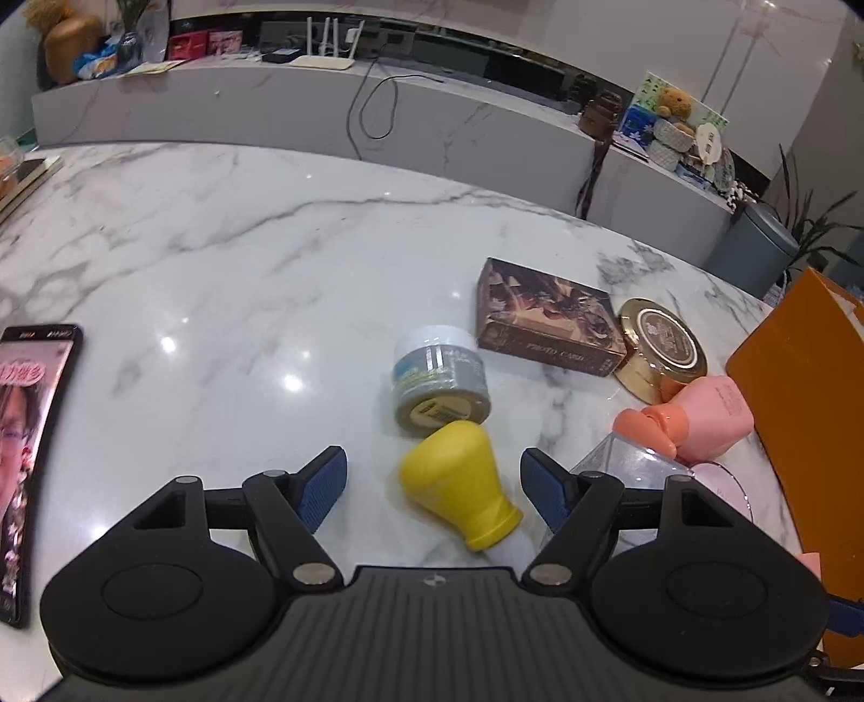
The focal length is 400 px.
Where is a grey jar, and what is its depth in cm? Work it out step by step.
Location: (440, 381)
Endpoints: (392, 387), (484, 370)
Size in the image = √((484 - 392)² + (387 - 370)²) = 94 px
Real size ≈ 3.9 cm
Depth = focal length × real size / size in the image = 400 × 3.9 / 94 = 16.6 cm
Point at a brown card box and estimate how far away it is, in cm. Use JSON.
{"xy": [546, 324], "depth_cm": 21.4}
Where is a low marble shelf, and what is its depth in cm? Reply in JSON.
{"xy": [324, 108], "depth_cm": 104.8}
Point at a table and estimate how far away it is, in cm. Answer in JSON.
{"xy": [769, 486], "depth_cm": 20.7}
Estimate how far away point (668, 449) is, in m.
0.167
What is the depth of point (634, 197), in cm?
113.1
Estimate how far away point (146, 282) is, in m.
0.198
